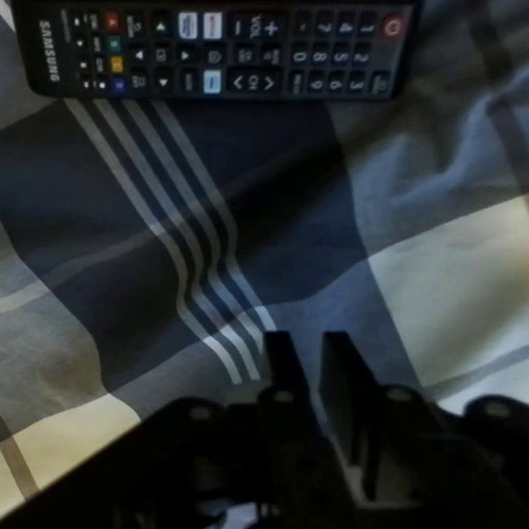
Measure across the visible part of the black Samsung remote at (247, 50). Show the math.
Physical size ~ 16.3 cm
Endpoints: (21, 50), (408, 50)
Apparent size = 408 - 21 = 387 px
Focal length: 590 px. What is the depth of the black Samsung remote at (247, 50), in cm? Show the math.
Distance = focal length * physical size / apparent size = 590 * 16.3 / 387 = 24.9 cm
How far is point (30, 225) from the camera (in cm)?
28.9
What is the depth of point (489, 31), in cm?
23.4
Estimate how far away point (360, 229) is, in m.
0.282
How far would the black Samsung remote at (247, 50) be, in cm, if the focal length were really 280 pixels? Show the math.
Distance = focal length * physical size / apparent size = 280 * 16.3 / 387 = 11.8 cm
